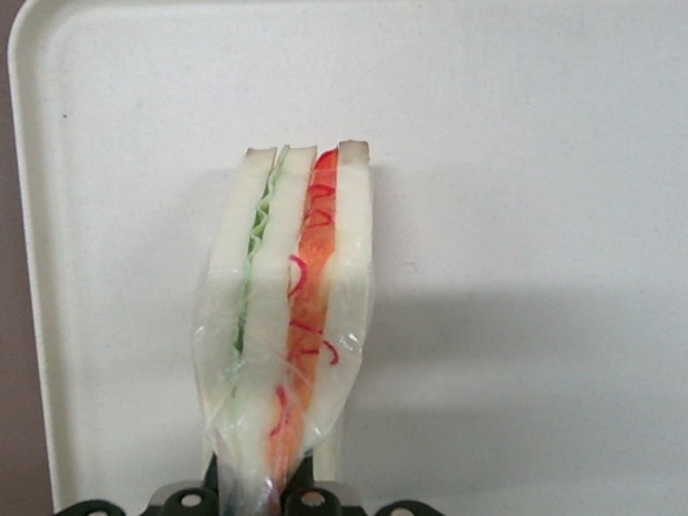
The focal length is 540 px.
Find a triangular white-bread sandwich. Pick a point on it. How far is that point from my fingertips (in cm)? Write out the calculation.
Where the fingertips would meet: pixel (268, 458), depth ≈ 16.3 cm
Triangular white-bread sandwich: pixel (287, 292), depth ≈ 14.0 cm
Ahead = object depth - fingertip depth = 14.0 - 16.3 = -2.3 cm
Right of the fingertips ≈ 0.7 cm
Down from the fingertips ≈ -5.1 cm
Total distance = sqrt(ahead^2 + right^2 + down^2) = sqrt((-2.3)^2 + 0.7^2 + (-5.1)^2) = 5.6 cm
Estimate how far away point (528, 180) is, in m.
0.228
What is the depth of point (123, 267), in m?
0.234
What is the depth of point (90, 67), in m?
0.221
